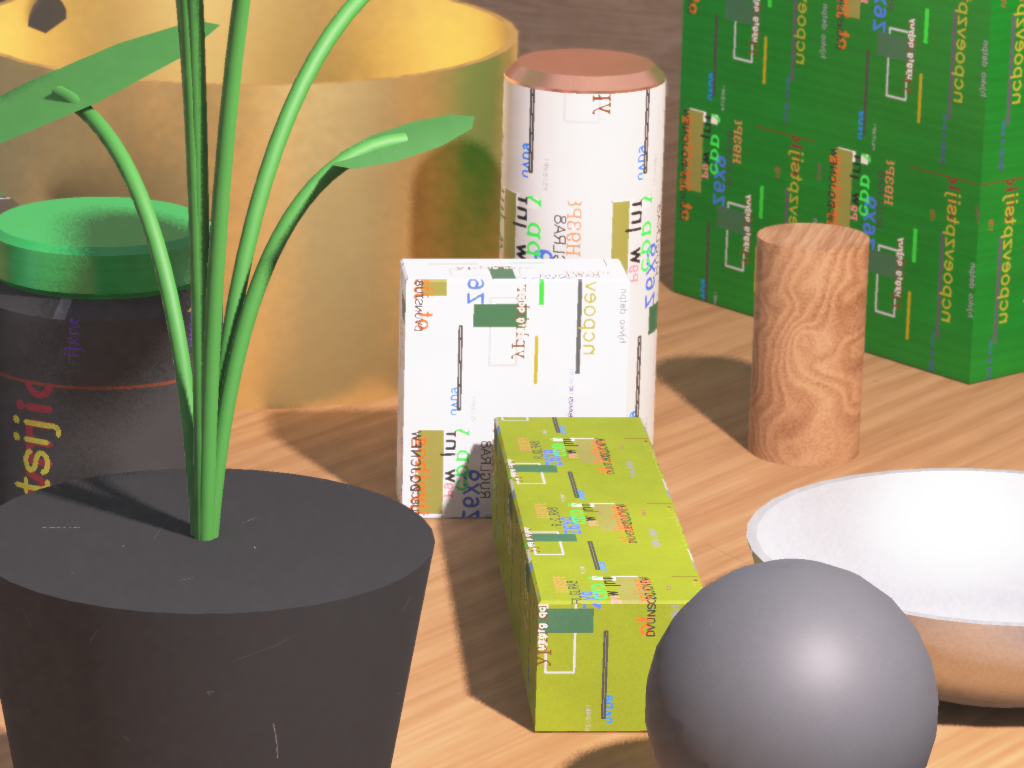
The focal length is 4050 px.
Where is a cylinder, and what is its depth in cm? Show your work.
Pixel: (808, 344)
Opposite edges: (801, 466), (814, 223)
Span in the image = √((814 - 801)² + (466 - 223)²) = 243 px
True span ≈ 8.2 cm
Depth = focal length · true span / span in the image = 4050 · 8.2 / 243 = 136.7 cm
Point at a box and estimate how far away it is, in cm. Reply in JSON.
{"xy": [586, 565], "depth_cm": 112.9}
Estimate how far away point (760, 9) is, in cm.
150.5
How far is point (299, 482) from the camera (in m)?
1.00
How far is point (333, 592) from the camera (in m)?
0.92
